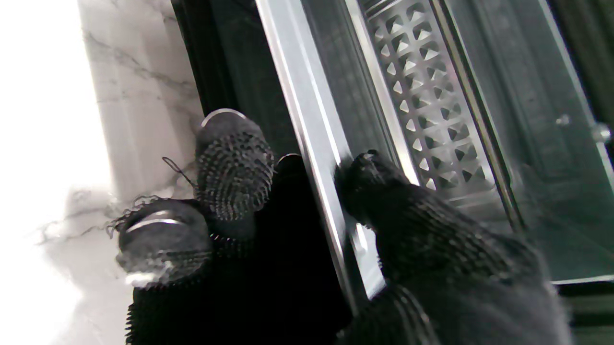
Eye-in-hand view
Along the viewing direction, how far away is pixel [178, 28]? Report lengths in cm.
18.5
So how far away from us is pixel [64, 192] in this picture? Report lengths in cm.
10.8
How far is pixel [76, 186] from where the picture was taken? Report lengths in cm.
11.1
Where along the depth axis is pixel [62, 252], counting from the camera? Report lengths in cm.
10.2
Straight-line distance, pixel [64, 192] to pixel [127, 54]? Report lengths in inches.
3.4
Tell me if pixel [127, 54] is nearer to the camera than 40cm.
Yes.
